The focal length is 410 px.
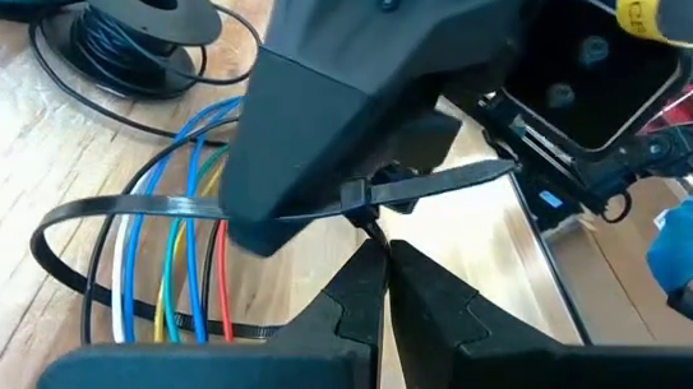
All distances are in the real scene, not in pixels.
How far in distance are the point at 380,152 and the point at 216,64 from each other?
0.553 feet

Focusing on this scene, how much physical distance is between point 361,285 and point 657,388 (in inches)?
1.86

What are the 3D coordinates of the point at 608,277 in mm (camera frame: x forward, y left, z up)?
(2294, -1453, -461)

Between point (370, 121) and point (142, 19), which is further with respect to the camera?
point (142, 19)

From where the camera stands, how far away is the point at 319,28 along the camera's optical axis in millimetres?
89

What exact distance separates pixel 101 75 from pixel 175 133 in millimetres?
38

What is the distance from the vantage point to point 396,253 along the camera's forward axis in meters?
0.094

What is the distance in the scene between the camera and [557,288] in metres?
0.372

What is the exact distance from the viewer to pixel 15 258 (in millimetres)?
119

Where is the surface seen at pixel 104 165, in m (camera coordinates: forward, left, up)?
(0.156, 0.092, 0.011)

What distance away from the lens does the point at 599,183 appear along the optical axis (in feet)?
2.067

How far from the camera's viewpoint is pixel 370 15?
0.291 feet

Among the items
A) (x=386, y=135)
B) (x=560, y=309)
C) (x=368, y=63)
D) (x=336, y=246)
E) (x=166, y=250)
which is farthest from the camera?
(x=560, y=309)

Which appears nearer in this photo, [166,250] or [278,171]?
[278,171]

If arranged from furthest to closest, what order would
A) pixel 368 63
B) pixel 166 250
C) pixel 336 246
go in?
pixel 336 246, pixel 166 250, pixel 368 63

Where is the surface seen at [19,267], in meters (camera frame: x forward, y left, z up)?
(0.119, 0.095, -0.021)

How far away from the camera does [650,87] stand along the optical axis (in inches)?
4.56

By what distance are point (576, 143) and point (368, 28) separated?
3.46 inches

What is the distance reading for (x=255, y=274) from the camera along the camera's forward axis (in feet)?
0.564

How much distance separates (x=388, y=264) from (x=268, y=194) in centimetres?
3.0

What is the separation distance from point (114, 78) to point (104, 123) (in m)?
0.024

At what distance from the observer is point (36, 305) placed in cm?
11.6

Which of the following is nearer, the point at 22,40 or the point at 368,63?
the point at 368,63
